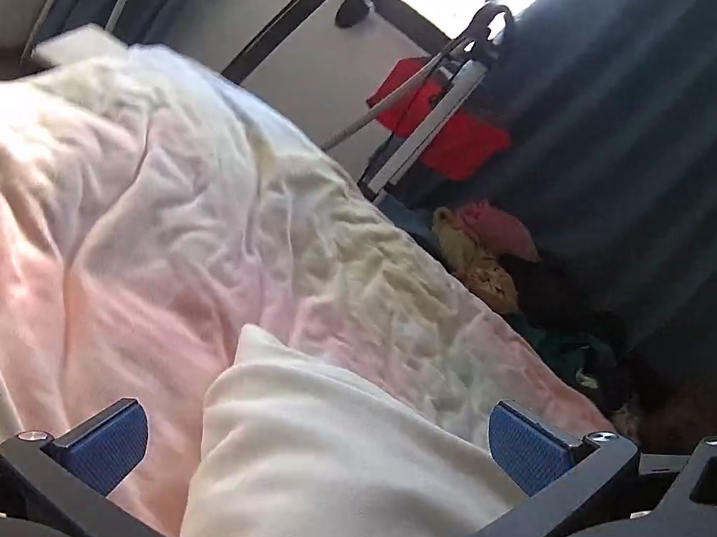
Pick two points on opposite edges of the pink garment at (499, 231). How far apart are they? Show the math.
True size ≈ 25.8 cm
Edge pixels: (468, 203), (531, 261)
Size in pixels = √((531 - 468)² + (261 - 203)²) = 86 px
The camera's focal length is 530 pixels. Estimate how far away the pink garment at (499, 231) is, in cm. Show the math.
Distance from the camera = focal length · true size / size in pixels = 530 · 25.8 / 86 = 159.0 cm
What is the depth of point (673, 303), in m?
1.587
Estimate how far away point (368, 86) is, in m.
1.779
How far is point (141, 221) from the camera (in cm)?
36.8
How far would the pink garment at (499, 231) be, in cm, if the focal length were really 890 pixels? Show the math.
Distance from the camera = focal length · true size / size in pixels = 890 · 25.8 / 86 = 267.0 cm
